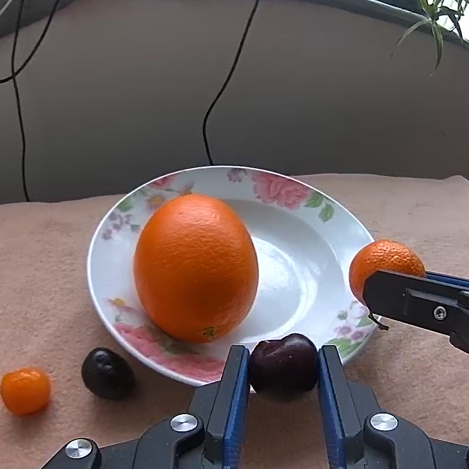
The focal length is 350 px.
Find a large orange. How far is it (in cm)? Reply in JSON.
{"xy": [195, 265], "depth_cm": 14.9}
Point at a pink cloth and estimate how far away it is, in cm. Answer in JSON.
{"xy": [4, 275], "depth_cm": 18.2}
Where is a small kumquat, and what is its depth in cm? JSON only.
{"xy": [24, 389], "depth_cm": 12.6}
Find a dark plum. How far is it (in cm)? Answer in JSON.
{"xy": [282, 363], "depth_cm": 10.8}
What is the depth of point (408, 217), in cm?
32.2
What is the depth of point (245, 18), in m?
0.316
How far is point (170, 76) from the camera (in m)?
0.334
